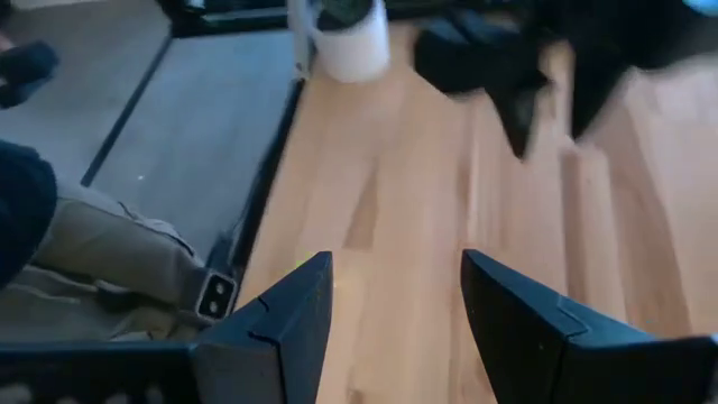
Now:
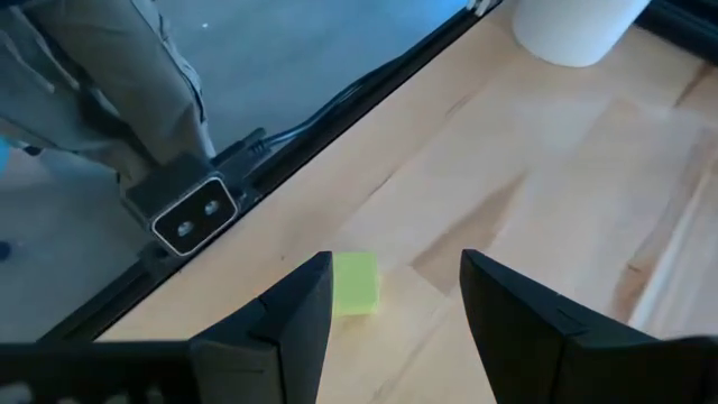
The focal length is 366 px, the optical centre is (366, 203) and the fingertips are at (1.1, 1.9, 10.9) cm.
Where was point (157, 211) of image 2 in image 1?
[195, 303]
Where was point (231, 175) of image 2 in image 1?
[220, 266]
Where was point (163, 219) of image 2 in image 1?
[200, 307]
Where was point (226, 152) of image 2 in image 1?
[210, 258]
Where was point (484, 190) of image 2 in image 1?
[359, 184]
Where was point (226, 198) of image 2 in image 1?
[224, 281]
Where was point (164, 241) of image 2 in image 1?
[207, 319]
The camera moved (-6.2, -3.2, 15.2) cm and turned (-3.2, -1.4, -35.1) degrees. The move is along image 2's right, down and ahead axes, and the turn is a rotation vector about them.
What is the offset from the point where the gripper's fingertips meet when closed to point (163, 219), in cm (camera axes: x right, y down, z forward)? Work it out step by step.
Match in image 1: (200, 307)
Lens distortion: small
Corrected for the turn = (200, 307) rotated by (3.2, 1.4, 35.1) degrees = (188, 176)
Parallax in y = 176 - 219 = -43 px
Pixels from centre = 176 - 203 = -27 px
Depth = (focal length * move down - pixels from centre * move ahead) / parallax = (366 * (-3.2) - (-27) * 15.2) / (-43) = (-1171.2 - (-410.4)) / (-43) = -760.8 / (-43) = 17.7 cm
Right of the camera = (x - centre x) * depth / focal length = (163 - 366) * 17.7 / 366 = -9.8 cm
Down from the camera = (y - centre y) * depth / focal length = (219 - 203) * 17.7 / 366 = 0.8 cm
From the fingertips = (right, down, depth) - fingertips = (-9.8, 0.8, 17.7) - (1.1, 1.9, 10.9) = (-10.9, -1.1, 6.8) cm
Between the fingers? no
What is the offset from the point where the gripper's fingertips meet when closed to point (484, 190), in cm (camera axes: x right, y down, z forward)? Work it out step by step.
Match in image 1: (359, 184)
Lens distortion: small
Corrected for the turn = (359, 184) rotated by (3.2, 1.4, 35.1) degrees = (386, 167)
Parallax in x = 386 - 484 = -98 px
Pixels from centre = 386 - 366 = 20 px
Depth = (focal length * move right - pixels from centre * move ahead) / parallax = (366 * (-6.2) - 20 * 15.2) / (-98) = (-2269.2 - 304) / (-98) = -2573.2 / (-98) = 26.3 cm
Right of the camera = (x - centre x) * depth / focal length = (484 - 366) * 26.3 / 366 = 8.5 cm
Down from the camera = (y - centre y) * depth / focal length = (190 - 203) * 26.3 / 366 = -0.9 cm
From the fingertips = (right, down, depth) - fingertips = (8.5, -0.9, 26.3) - (1.1, 1.9, 10.9) = (7.4, -2.8, 15.4) cm
Between the fingers? no
